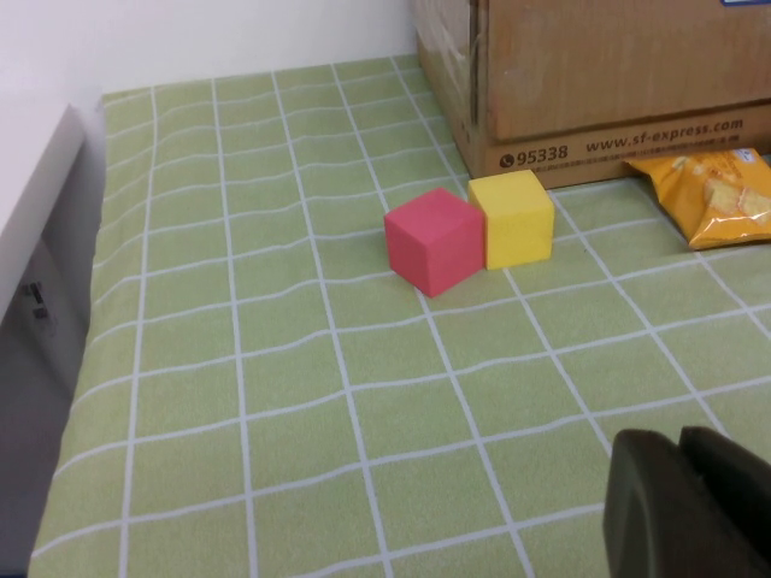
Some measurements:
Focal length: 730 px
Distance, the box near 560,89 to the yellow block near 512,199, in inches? 2.8 in.
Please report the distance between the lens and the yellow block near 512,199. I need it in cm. 39.0 cm.
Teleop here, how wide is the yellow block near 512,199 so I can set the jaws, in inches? 1.4 in.
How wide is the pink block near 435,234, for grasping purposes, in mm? 59 mm.
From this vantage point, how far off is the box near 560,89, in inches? 16.0 in.
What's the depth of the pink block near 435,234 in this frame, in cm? 37.2 cm.
